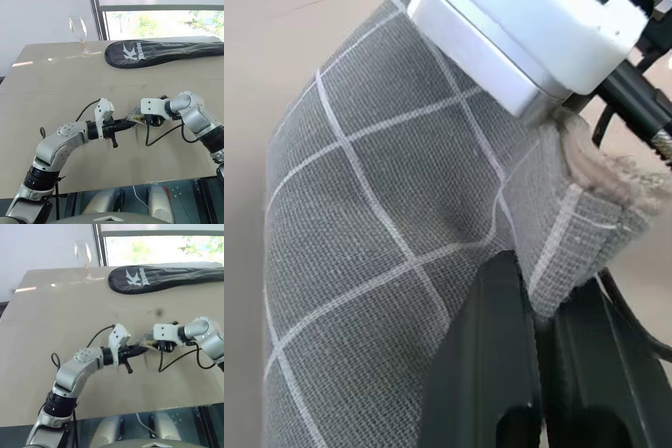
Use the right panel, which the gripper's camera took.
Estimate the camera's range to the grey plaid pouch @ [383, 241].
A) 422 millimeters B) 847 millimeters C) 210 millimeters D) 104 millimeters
D
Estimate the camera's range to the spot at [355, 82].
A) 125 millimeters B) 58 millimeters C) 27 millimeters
A
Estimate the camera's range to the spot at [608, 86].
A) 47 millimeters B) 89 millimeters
B
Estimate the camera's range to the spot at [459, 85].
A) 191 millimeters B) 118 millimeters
B
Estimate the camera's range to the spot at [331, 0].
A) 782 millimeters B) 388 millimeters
B
